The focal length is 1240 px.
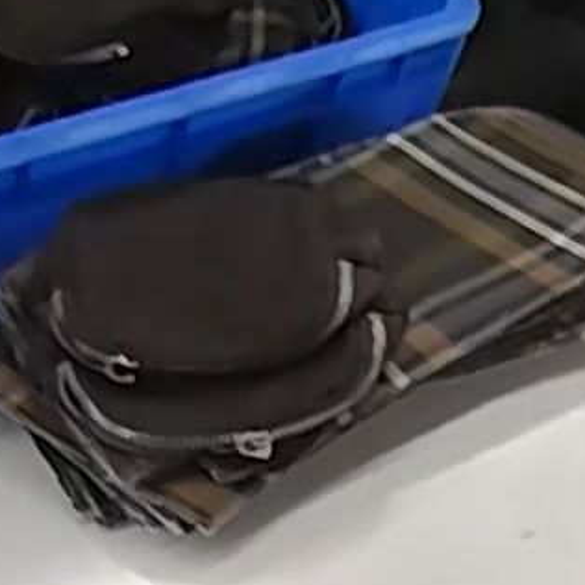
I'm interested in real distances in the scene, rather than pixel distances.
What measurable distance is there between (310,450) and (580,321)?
136mm

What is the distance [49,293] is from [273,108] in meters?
0.183

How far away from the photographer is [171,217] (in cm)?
54.1

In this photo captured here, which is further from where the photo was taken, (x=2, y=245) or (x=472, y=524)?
(x=2, y=245)

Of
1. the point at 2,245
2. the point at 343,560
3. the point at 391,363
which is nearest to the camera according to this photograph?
the point at 343,560

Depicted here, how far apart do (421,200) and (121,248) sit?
0.151 m

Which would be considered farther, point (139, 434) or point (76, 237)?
point (76, 237)

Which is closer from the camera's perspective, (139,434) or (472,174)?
(139,434)

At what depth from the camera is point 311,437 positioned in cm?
45.8

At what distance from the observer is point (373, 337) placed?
1.575 ft

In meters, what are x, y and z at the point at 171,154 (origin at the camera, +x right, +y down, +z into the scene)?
(-0.058, -0.066, 0.614)

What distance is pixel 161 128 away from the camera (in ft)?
1.952

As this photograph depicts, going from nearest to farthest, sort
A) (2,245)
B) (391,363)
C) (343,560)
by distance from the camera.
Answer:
1. (343,560)
2. (391,363)
3. (2,245)

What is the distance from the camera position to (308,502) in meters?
0.450

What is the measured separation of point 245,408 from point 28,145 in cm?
17.9

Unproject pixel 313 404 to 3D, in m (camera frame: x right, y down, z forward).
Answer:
(0.008, 0.042, 0.463)

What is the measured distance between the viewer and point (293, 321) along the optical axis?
477mm

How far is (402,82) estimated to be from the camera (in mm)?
666

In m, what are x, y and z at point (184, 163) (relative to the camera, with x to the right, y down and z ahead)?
(-0.053, -0.063, 0.629)

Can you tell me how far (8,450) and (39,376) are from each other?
3.6 cm

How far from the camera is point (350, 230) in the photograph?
1.753 ft

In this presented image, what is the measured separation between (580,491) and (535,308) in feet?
0.301

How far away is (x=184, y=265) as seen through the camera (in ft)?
1.641
